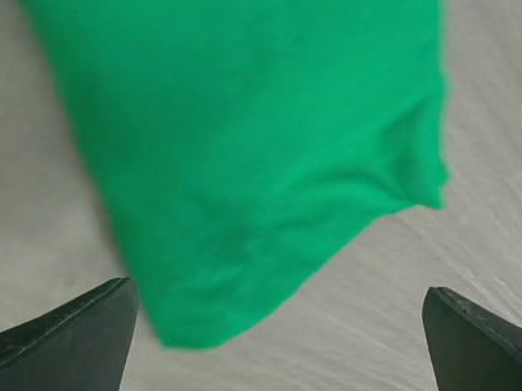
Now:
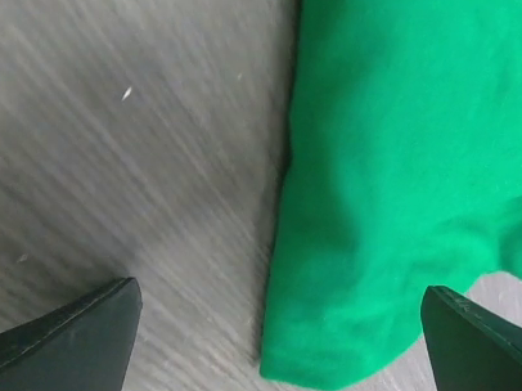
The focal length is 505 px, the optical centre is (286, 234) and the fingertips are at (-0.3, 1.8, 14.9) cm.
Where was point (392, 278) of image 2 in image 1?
[241, 245]
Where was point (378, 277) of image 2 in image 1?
[209, 248]
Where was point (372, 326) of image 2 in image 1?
[224, 289]
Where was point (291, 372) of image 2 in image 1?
[176, 339]
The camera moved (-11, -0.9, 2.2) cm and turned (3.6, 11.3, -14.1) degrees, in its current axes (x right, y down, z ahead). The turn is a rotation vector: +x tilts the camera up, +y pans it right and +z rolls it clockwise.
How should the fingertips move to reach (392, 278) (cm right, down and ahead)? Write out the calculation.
Same point in image 1: (241, 245)
Lens distortion: small
Without the rotation = (241, 245) rotated by (-3.6, -11.3, 14.1) degrees = (133, 253)
Disparity in x = 133 - 392 = -259 px
Pixels from centre = 133 - 286 = -153 px
Depth = (focal length * move right - pixels from centre * move ahead) / disparity = (505 * (-11) - (-153) * 2.2) / (-259) = (-5555 - (-336.6)) / (-259) = -5218.4 / (-259) = 20.1 cm
Right of the camera = (x - centre x) * depth / focal length = (392 - 286) * 20.1 / 505 = 4.2 cm
Down from the camera = (y - centre y) * depth / focal length = (278 - 234) * 20.1 / 505 = 1.8 cm
Offset = (right, down, depth) - fingertips = (4.2, 1.8, 20.1) - (-0.3, 1.8, 14.9) = (4.5, 0.0, 5.2) cm
Between the fingers? no
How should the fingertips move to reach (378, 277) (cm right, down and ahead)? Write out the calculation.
Same point in image 1: (209, 248)
Lens distortion: small
Without the rotation = (209, 248) rotated by (-3.6, -11.3, 14.1) degrees = (98, 248)
Disparity in x = 98 - 378 = -280 px
Pixels from centre = 98 - 286 = -188 px
Depth = (focal length * move right - pixels from centre * move ahead) / disparity = (505 * (-11) - (-188) * 2.2) / (-280) = (-5555 - (-413.6)) / (-280) = -5141.4 / (-280) = 18.4 cm
Right of the camera = (x - centre x) * depth / focal length = (378 - 286) * 18.4 / 505 = 3.4 cm
Down from the camera = (y - centre y) * depth / focal length = (277 - 234) * 18.4 / 505 = 1.6 cm
Offset = (right, down, depth) - fingertips = (3.4, 1.6, 18.4) - (-0.3, 1.8, 14.9) = (3.7, -0.2, 3.5) cm
Between the fingers? no
